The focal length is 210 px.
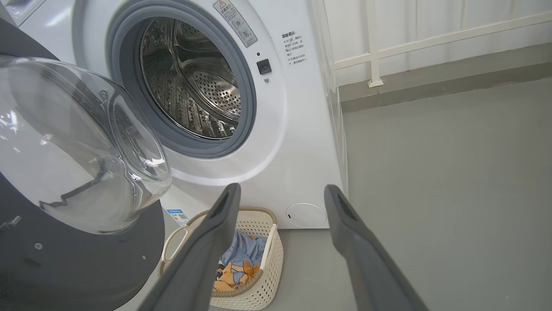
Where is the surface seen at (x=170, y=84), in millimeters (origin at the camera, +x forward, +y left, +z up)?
(627, 306, 205)

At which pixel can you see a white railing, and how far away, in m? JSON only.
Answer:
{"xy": [371, 43], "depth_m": 0.949}

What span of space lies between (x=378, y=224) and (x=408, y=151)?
32.2cm

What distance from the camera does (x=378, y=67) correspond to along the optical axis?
1007 millimetres

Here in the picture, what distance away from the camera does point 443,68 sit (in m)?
0.96

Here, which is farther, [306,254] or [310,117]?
[306,254]

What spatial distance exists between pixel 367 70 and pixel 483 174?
70.7 cm

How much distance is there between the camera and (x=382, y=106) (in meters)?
1.01

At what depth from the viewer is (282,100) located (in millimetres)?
383

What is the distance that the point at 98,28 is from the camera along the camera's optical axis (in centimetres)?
38.1

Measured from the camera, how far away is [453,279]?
0.39 meters

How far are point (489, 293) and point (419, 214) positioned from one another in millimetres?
193

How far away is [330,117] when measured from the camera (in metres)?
0.37

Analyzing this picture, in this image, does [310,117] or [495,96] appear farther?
[495,96]

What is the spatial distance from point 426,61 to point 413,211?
86.0 centimetres

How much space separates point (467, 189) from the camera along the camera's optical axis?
20.74 inches

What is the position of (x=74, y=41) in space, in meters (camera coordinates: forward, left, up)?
(0.391, 0.383, 0.217)

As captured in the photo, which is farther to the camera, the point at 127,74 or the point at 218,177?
the point at 218,177
